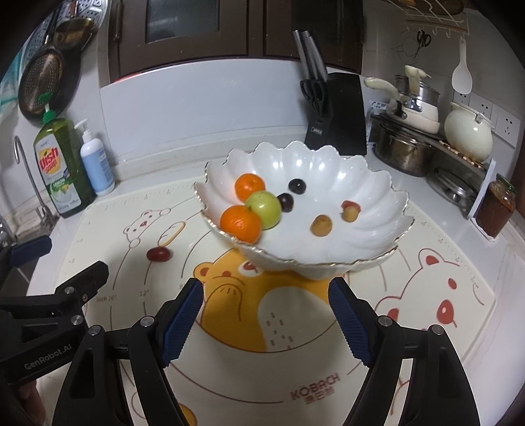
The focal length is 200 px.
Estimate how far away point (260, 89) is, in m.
0.418
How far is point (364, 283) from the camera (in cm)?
21.3
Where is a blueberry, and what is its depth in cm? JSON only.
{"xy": [296, 185], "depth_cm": 32.5}
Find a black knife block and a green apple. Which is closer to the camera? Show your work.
Black knife block: at (341, 127), depth ≈ 42.4 cm
Green apple: at (263, 203), depth ≈ 24.5 cm
Comparison: 24.5 < 42.4
Closer: green apple
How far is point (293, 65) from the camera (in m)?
0.392
